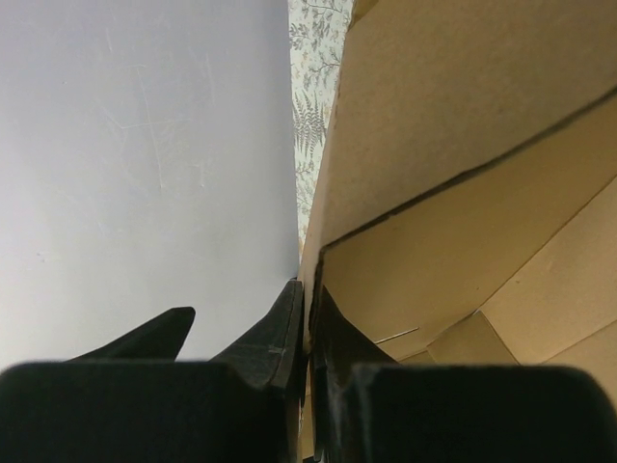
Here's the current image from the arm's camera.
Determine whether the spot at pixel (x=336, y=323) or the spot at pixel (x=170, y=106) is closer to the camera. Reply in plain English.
The nearer one is the spot at pixel (x=336, y=323).
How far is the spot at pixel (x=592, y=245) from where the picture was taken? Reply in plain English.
9.8 inches from the camera.
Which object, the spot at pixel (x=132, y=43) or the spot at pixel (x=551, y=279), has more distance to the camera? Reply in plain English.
Looks like the spot at pixel (x=132, y=43).
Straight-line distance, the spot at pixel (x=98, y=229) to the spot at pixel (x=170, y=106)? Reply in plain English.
Approximately 8.8 inches.
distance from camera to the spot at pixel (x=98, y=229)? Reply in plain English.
25.9 inches or so.
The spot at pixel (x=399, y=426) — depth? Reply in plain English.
It's roughly 1.2 inches from the lens.
